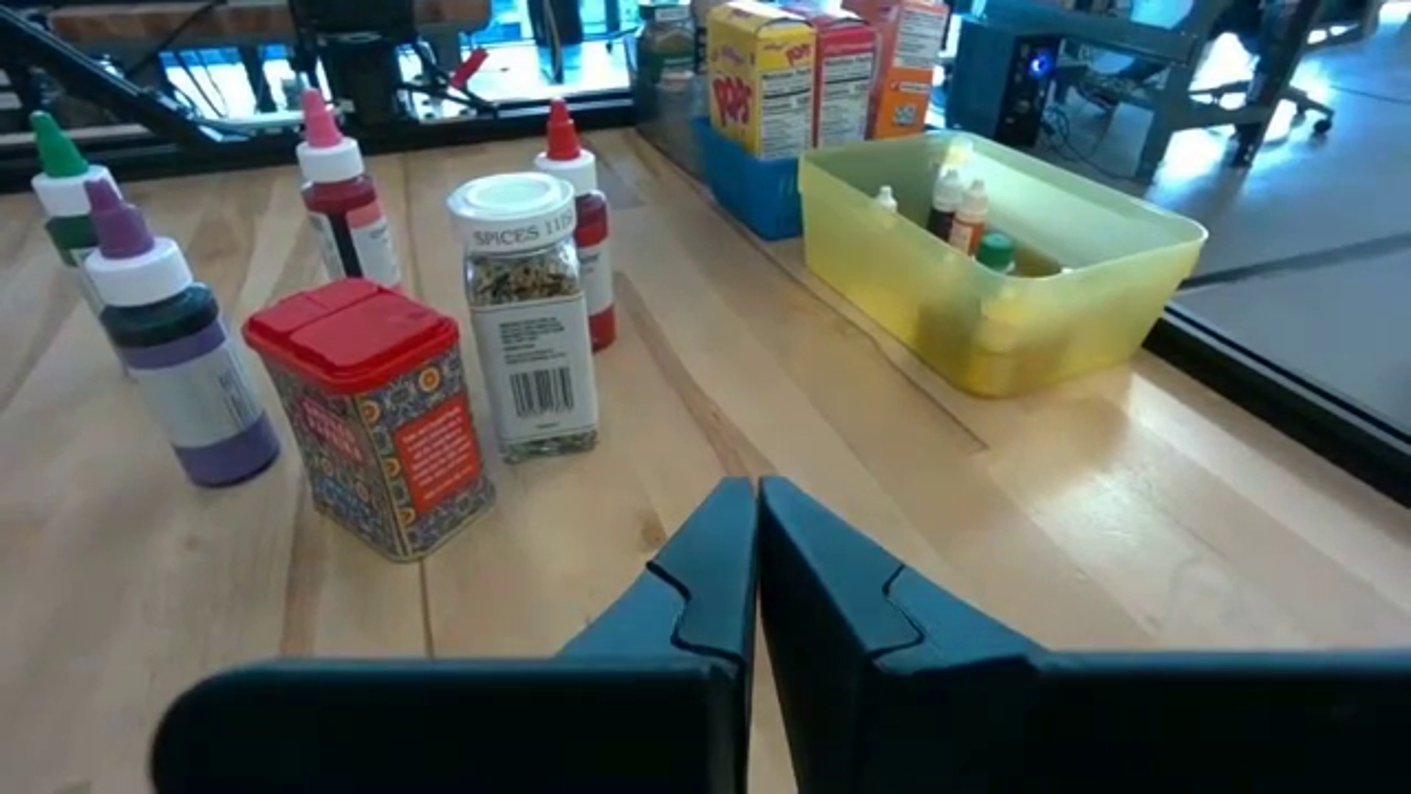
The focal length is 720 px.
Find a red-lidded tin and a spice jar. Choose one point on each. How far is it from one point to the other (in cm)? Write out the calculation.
Red-lidded tin: at (356, 345), depth ~ 22.3 cm
Spice jar: at (512, 208), depth ~ 24.4 cm
Offset across the image ~ 6.4 cm
Depth offset = 24.4 - 22.3 = 2.1 cm
Straight-line distance = sqrt(offset across the image**2 + depth offset**2) = sqrt(6.4**2 + 2.1**2) = 6.7 cm
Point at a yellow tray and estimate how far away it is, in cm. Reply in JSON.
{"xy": [1006, 331], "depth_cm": 31.3}
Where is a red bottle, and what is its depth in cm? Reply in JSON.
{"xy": [565, 153], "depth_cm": 31.8}
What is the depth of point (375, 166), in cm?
60.5
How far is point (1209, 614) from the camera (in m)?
0.238
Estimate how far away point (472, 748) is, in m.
0.035
